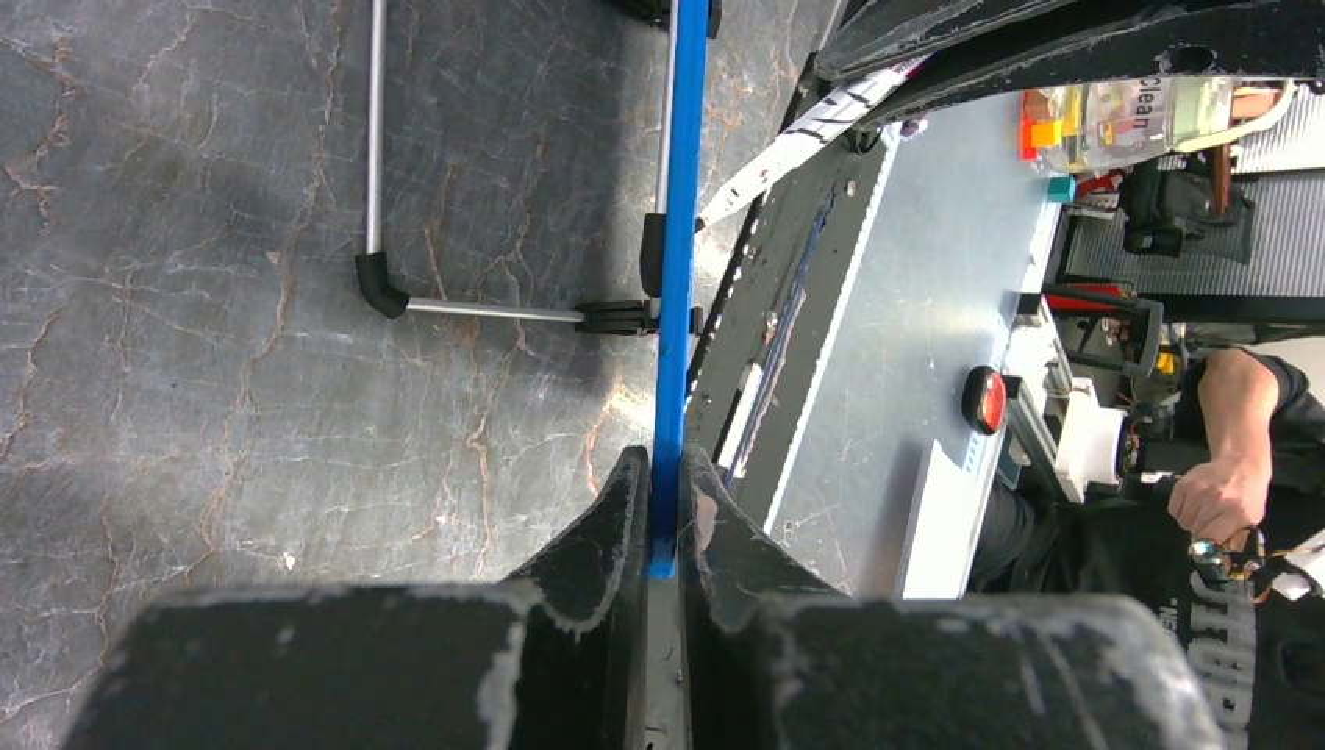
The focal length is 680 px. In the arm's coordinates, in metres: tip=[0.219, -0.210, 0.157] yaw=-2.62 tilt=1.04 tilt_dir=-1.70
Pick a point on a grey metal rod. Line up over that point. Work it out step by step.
Grey metal rod: pixel (421, 305)
Going straight down, the gripper lands at: (378, 394)
Gap right in the picture ≈ 0.018 m
Gap up in the picture ≈ 0.033 m
Picture right, in the arm's axes = (cos(yaw), sin(yaw)) = (cos(-2.62), sin(-2.62)) = (-0.867, -0.498)
Picture up, in the arm's axes = (-sin(yaw), cos(yaw)) = (0.498, -0.867)
Move = gap right × picture right + gap up × picture up = 0.018 × (-0.867, -0.498) + 0.033 × (0.498, -0.867) = (0.001, -0.038) m
Goal = tip + move = (0.219, -0.210) + (0.001, -0.038) = (0.220, -0.248) m
Distance to move = √(0.001² + (-0.038)²) = 0.038 m
Already lined up (within 0.02 m)? 0.038 ≥ 0.02, so no
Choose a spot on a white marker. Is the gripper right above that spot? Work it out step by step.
White marker: pixel (839, 110)
Going straight down, the gripper lands at: (378, 394)
Gap right in the picture ≈ 0.063 m
Gap up in the picture ≈ 0.085 m
Picture right, in the arm's axes = (cos(yaw), sin(yaw)) = (cos(-2.62), sin(-2.62)) = (-0.867, -0.498)
Picture up, in the arm's axes = (-sin(yaw), cos(yaw)) = (0.498, -0.867)
Move = gap right × picture right + gap up × picture up = 0.063 × (-0.867, -0.498) + 0.085 × (0.498, -0.867) = (-0.012, -0.105) m
Goal = tip + move = (0.219, -0.210) + (-0.012, -0.105) = (0.207, -0.315) m
Distance to move = √((-0.012)² + (-0.105)²) = 0.106 m
Lined up (within 0.02 m)? 0.106 ≥ 0.02, so no
